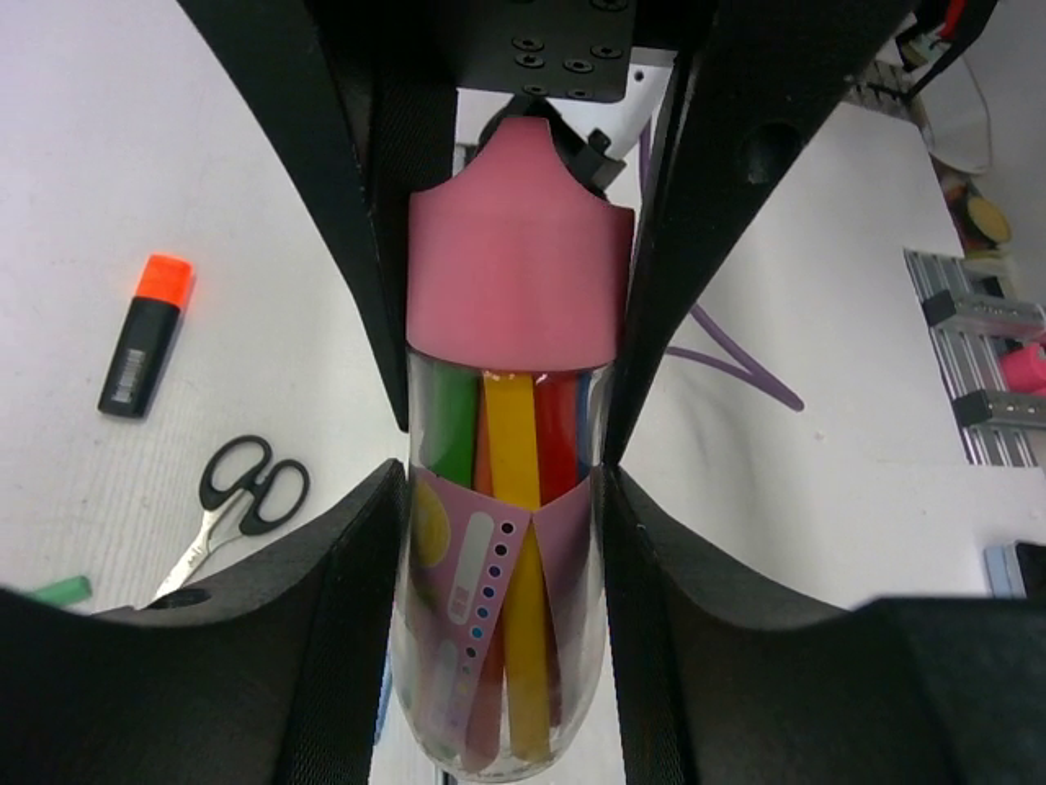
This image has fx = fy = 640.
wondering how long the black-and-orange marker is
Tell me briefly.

The length of the black-and-orange marker is about 104 millimeters.

